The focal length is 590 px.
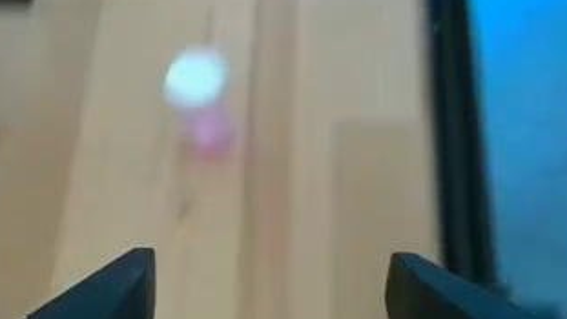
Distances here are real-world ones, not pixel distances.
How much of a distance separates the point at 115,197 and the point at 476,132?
19.1cm

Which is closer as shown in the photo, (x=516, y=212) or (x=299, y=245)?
(x=299, y=245)

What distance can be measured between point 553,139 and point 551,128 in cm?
2.4

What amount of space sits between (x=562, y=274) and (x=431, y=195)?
0.923 m

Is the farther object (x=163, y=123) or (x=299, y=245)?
(x=163, y=123)

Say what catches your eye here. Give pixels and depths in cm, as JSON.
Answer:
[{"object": "pink bottle", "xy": [201, 101], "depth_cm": 26.3}]

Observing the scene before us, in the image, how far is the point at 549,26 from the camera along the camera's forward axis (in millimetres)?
1323

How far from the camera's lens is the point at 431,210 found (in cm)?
30.4

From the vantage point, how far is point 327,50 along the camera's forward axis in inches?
13.47

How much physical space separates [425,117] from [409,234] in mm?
66

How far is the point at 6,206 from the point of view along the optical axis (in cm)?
30.4

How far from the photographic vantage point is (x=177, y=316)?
28.1 cm

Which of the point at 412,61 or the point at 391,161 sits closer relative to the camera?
the point at 391,161

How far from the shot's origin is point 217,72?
268mm

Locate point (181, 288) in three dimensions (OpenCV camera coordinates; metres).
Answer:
(-0.051, 0.064, 0.287)

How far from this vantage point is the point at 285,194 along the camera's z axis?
30.7 centimetres

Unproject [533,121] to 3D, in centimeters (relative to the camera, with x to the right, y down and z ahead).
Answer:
(49.3, -7.5, 123.4)

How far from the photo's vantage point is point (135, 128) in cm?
32.3
